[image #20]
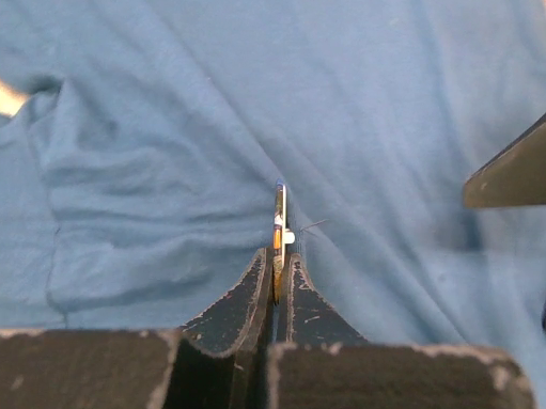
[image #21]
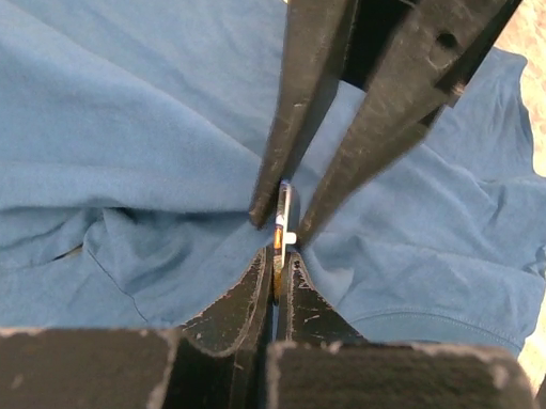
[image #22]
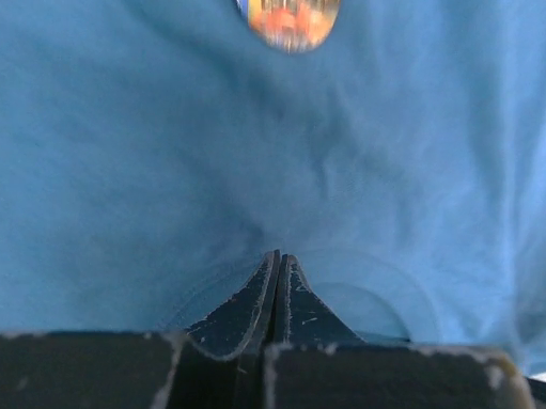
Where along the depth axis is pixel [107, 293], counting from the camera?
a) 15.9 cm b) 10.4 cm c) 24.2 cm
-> a) 15.9 cm
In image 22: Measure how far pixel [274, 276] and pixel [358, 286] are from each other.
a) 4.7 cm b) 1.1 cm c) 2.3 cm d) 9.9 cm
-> d) 9.9 cm
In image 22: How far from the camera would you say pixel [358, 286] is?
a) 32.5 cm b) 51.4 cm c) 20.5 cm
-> c) 20.5 cm
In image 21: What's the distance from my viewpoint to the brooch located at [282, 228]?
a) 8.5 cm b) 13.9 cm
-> b) 13.9 cm
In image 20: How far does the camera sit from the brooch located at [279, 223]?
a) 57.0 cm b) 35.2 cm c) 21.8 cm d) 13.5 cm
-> d) 13.5 cm
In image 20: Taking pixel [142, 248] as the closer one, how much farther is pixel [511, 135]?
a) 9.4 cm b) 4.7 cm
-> a) 9.4 cm
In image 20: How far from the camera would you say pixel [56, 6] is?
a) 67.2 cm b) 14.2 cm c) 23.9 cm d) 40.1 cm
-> c) 23.9 cm
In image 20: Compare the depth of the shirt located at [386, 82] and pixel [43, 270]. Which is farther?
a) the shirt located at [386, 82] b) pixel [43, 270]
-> a) the shirt located at [386, 82]
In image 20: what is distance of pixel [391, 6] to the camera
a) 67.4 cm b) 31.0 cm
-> b) 31.0 cm
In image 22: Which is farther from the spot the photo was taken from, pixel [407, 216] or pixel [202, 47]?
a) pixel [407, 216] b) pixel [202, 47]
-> a) pixel [407, 216]
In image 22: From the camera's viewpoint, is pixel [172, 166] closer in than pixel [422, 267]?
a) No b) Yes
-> b) Yes
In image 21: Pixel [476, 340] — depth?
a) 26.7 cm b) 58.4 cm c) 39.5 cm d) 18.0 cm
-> a) 26.7 cm
